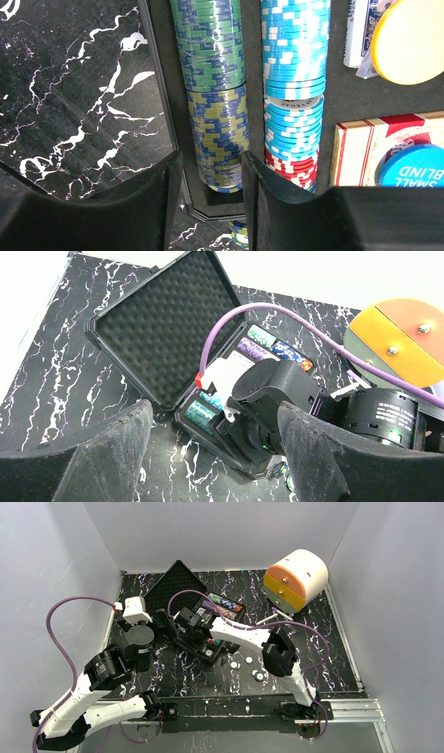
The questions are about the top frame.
[request] Relative to my gripper, is the yellow button located at column 414, row 42 on the left or the right?
[reply] right
[request] I need to line up with the red card deck located at column 361, row 152. How far sideways in cm?
[reply] right by 10.9
[request] What distance separates the yellow button located at column 414, row 42 from the camera in cm? Just the number.
[reply] 11.9
